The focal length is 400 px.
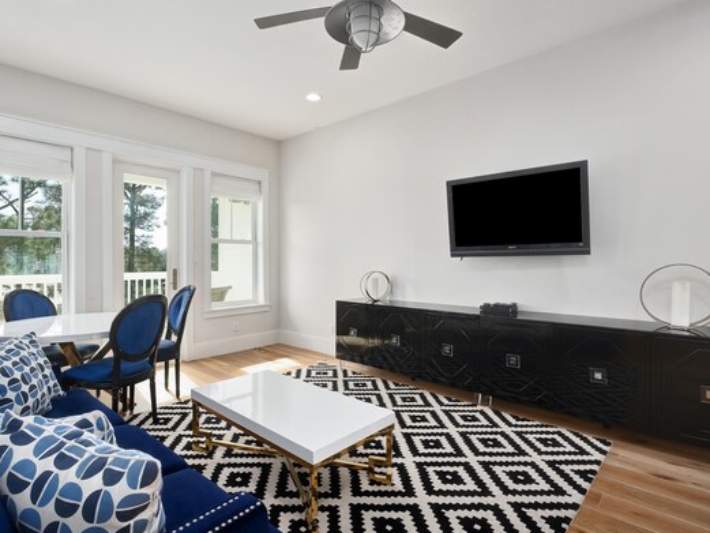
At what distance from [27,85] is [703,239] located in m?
5.47

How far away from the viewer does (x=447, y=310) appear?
3586mm

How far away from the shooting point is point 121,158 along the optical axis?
13.4 ft

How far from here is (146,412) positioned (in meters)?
3.03

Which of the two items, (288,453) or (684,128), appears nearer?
(288,453)

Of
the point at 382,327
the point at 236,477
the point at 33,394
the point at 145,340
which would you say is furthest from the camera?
the point at 382,327

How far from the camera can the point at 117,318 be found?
254 centimetres

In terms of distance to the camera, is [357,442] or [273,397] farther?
[273,397]

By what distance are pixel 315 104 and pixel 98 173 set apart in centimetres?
232

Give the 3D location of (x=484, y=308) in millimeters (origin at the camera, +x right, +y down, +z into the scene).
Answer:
(1098, 362, 3454)

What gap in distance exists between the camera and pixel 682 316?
2641mm

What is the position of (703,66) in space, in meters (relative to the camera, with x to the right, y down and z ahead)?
(2.31, -1.33, 2.76)

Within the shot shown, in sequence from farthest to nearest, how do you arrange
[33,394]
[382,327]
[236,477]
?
1. [382,327]
2. [236,477]
3. [33,394]

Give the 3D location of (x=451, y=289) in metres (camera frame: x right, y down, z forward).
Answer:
(0.94, 0.23, 3.95)

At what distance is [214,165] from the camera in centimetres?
484

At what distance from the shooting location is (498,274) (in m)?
3.66

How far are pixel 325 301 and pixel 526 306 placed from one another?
8.07 ft

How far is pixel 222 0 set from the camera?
2619 millimetres

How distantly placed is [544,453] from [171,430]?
2.45 m

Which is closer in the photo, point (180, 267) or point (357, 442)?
point (357, 442)

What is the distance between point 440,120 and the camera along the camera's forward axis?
4045 mm

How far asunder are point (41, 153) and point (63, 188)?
356mm

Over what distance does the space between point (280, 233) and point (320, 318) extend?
4.63 feet
